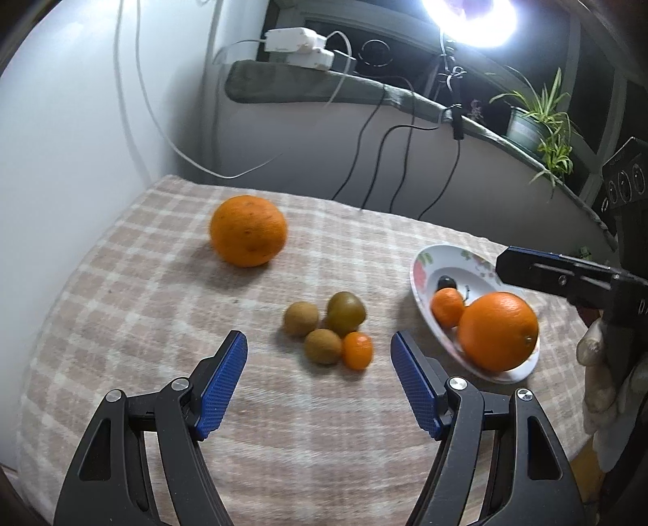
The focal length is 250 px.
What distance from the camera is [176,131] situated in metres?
0.326

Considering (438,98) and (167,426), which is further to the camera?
(438,98)

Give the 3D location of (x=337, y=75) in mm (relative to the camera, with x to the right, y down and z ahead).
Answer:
(31, -338, 341)

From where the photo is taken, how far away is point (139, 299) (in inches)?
6.81

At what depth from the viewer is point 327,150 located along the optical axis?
0.435 metres

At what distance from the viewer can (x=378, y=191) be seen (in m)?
0.487

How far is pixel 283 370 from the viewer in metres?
0.163

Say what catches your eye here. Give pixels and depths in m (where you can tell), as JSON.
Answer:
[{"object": "bright lamp", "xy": [467, 20]}, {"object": "green-brown fruit", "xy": [346, 313], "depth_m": 0.186}, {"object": "dark fruit", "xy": [445, 281], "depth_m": 0.237}, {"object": "small mandarin", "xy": [447, 307], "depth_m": 0.196}, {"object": "cushioned ledge", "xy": [324, 87], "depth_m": 0.352}, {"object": "kumquat", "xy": [357, 350], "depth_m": 0.168}]

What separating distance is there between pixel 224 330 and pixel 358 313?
10.5cm

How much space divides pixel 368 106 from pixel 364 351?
40.7 centimetres

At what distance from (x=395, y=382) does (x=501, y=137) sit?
54.2 centimetres

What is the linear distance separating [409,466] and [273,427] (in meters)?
0.096

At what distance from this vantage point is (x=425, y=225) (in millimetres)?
372

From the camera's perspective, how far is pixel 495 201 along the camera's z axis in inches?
18.56

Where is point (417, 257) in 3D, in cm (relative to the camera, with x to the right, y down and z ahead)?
(10.0, -1.1, 23.9)

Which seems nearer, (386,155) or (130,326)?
(130,326)

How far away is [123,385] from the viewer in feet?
0.386

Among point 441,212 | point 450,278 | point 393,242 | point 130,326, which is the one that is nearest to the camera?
point 130,326
